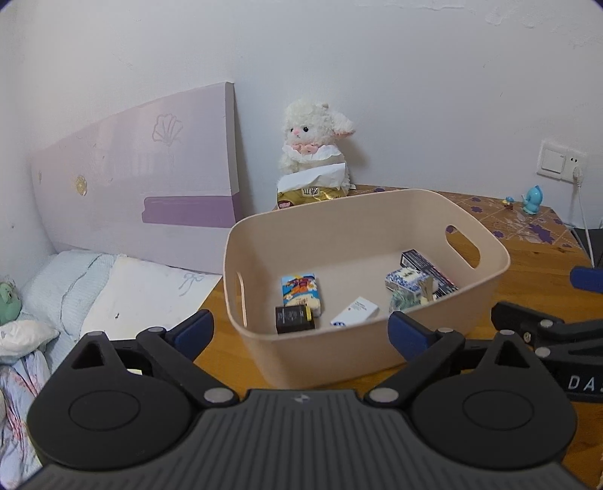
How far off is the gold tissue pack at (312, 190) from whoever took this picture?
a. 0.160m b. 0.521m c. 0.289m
b
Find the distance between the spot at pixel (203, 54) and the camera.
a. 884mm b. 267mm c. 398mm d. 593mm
d
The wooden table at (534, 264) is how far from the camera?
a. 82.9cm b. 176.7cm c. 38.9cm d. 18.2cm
c
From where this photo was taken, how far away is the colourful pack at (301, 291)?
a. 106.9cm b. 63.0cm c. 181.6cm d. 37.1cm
d
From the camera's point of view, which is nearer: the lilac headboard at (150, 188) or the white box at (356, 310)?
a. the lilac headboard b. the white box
b
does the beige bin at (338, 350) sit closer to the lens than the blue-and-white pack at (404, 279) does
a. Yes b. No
a
